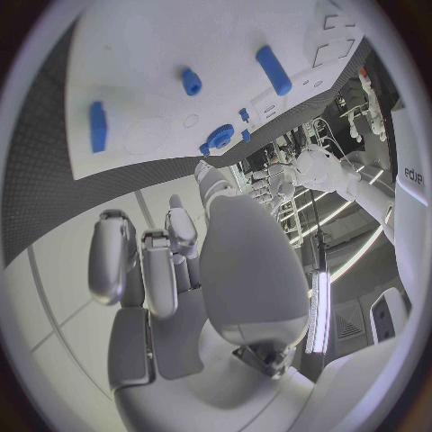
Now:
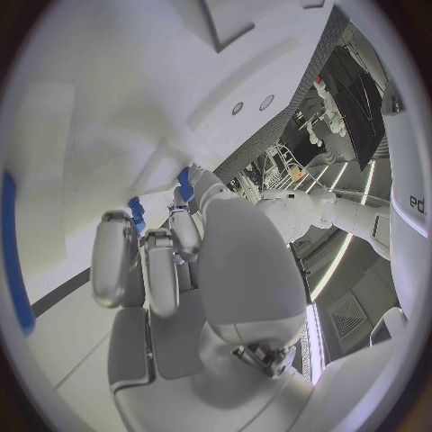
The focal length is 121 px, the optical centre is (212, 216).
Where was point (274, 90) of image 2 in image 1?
[322, 79]
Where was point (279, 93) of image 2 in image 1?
[325, 80]
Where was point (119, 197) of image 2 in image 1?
[244, 102]
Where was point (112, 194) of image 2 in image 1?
[245, 97]
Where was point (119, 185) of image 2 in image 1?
[250, 94]
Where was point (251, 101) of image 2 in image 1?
[311, 81]
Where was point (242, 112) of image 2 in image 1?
[305, 86]
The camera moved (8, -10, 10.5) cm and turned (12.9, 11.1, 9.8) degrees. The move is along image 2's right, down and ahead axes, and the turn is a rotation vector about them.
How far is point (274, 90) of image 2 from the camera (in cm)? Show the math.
Match in image 1: (322, 79)
Lens distortion: too large to triangulate
Depth by eye: about 9.5 cm
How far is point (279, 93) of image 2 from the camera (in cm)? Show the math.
Match in image 1: (325, 80)
Lens distortion: too large to triangulate
Depth by eye: about 10.7 cm
